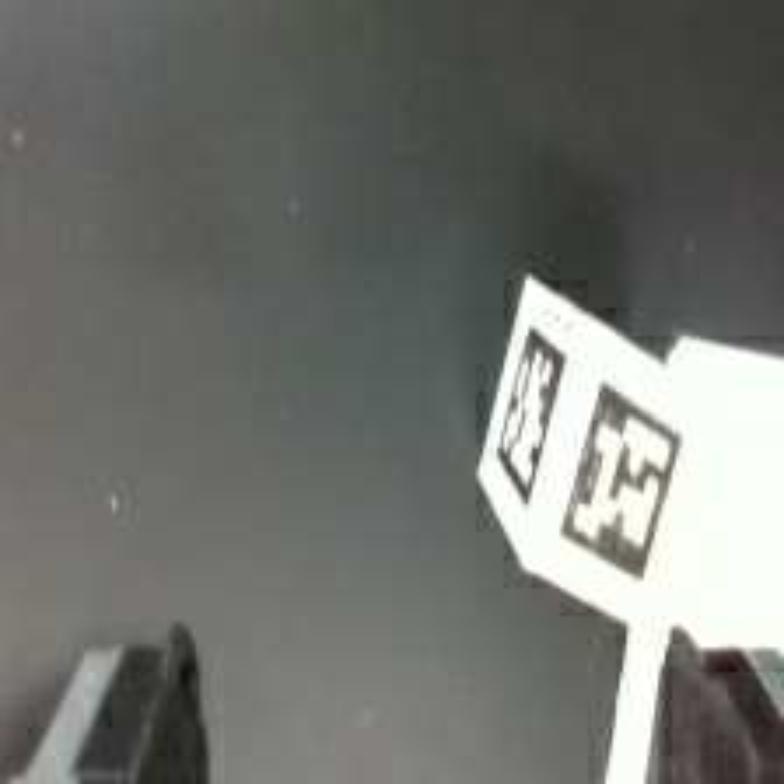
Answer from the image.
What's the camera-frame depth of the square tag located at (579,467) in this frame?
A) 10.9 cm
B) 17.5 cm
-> A) 10.9 cm
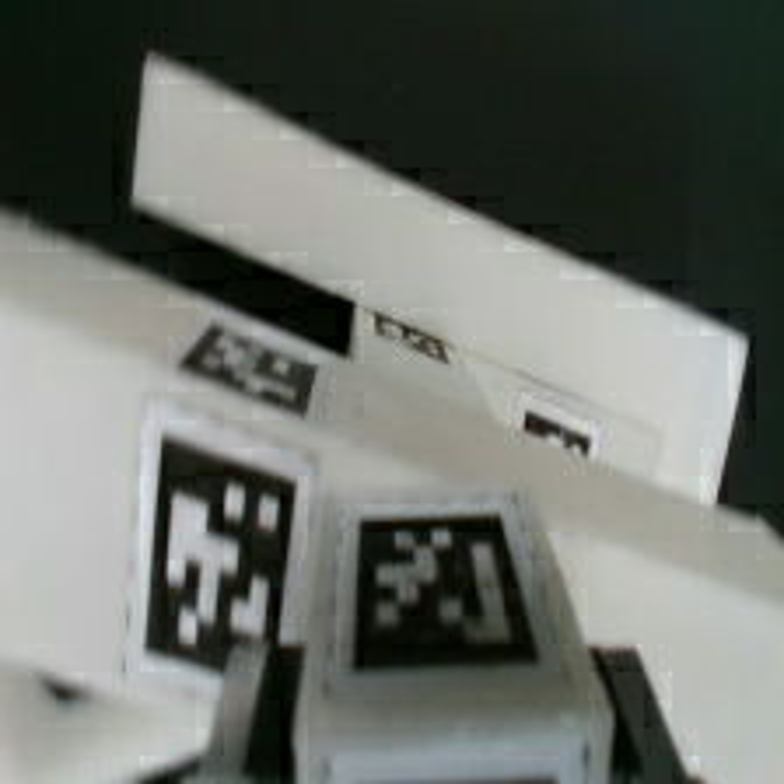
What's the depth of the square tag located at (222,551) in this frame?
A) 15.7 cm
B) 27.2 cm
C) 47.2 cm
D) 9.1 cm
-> D) 9.1 cm
